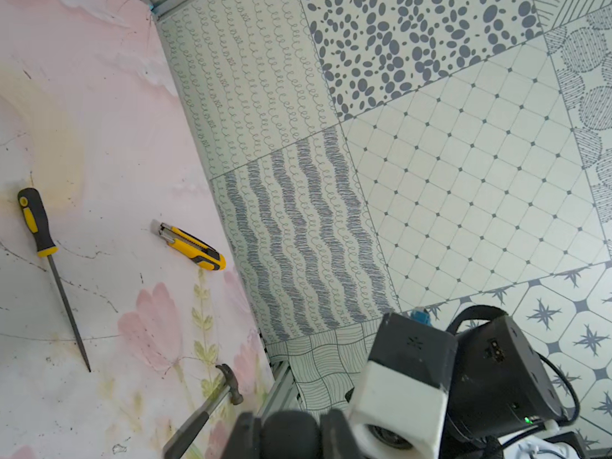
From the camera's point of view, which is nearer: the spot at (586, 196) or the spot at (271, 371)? spot at (586, 196)
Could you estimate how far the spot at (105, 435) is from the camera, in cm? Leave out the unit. 36.4
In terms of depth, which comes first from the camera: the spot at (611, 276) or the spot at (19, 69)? spot at (19, 69)
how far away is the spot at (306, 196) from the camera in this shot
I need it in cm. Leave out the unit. 73.4
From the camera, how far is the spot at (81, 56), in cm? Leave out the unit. 47.5
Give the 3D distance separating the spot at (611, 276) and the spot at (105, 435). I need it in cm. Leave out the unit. 74.5
